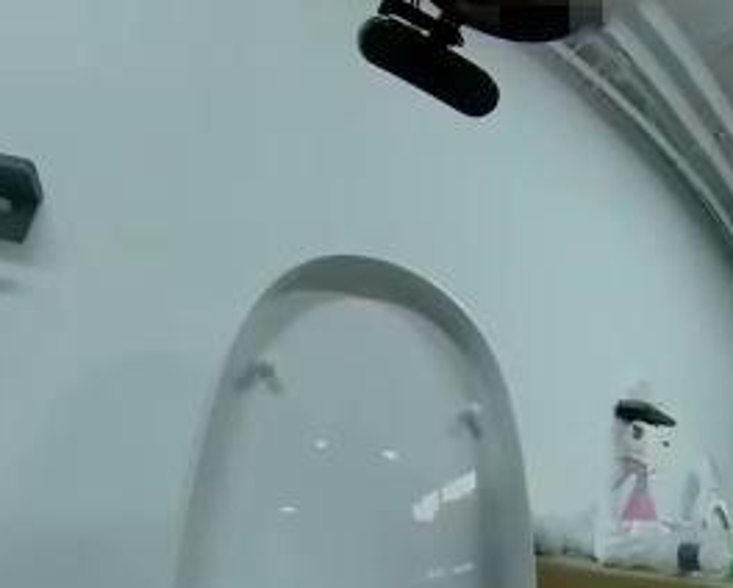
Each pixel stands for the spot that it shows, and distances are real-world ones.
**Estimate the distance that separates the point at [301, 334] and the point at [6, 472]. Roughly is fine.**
50 centimetres

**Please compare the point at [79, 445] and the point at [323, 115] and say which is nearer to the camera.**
the point at [79, 445]

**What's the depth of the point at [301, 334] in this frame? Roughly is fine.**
48 centimetres

